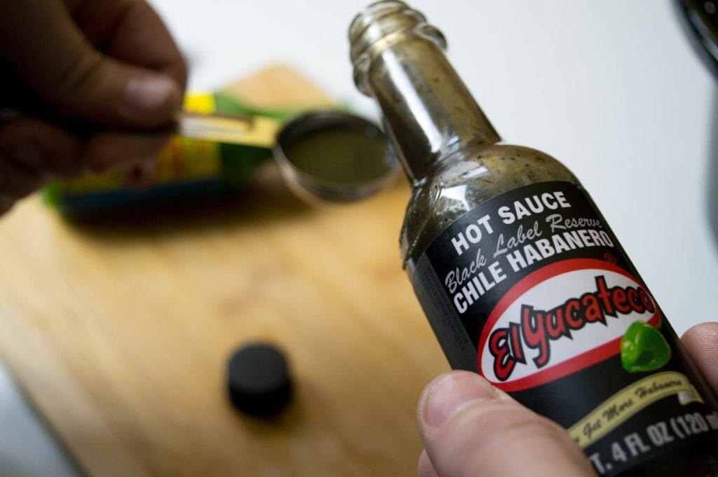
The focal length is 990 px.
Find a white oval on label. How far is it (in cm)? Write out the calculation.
Pixel: (552, 309)
Endpoints: (479, 363), (639, 284)
Size in pixels = sqrt((639 - 479)**2 + (363 - 284)**2) = 178 px
Physical size ~ 3.7 cm
Depth = focal length * physical size / size in pixels = 990 * 3.7 / 178 = 20.6 cm
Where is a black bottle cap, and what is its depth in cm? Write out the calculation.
Pixel: (259, 379)
Endpoints: (252, 343), (264, 415)
Size in pixels = sqrt((264 - 252)**2 + (415 - 343)**2) = 73 px
Physical size ~ 2.3 cm
Depth = focal length * physical size / size in pixels = 990 * 2.3 / 73 = 31.2 cm
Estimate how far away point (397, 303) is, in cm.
34.4
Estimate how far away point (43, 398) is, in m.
0.32
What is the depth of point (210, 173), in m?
0.37
